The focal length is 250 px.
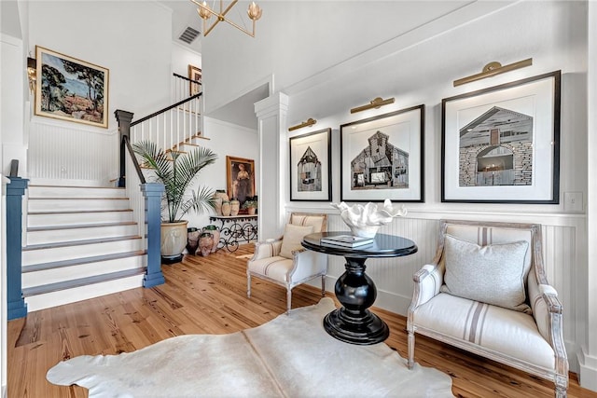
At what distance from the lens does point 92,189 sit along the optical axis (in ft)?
13.5

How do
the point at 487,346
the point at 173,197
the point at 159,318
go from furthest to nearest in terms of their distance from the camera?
1. the point at 173,197
2. the point at 159,318
3. the point at 487,346

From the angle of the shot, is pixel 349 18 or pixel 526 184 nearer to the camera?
pixel 526 184

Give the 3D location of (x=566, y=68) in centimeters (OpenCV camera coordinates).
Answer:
(175, -85, 165)

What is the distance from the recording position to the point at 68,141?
15.4 feet

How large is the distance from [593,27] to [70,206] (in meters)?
5.73

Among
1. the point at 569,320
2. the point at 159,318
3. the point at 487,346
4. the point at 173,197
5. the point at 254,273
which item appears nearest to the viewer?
the point at 487,346

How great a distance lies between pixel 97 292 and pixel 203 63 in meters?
4.31

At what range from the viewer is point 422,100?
2.28 m

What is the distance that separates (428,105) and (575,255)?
4.87 ft

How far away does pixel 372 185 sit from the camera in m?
2.62

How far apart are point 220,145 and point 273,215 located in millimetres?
2733

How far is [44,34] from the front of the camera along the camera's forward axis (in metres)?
4.49

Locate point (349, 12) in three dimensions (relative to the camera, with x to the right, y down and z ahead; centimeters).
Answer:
(55, -202, 274)

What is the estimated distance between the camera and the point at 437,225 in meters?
2.20

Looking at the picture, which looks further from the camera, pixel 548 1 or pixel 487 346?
pixel 548 1

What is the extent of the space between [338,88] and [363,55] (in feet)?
1.36

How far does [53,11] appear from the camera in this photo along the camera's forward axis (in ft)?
15.0

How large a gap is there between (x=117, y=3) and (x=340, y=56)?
554cm

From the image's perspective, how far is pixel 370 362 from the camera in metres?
1.71

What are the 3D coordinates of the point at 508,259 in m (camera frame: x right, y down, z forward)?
(1.34, 0.39, 1.61)

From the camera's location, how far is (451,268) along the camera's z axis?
5.92 ft
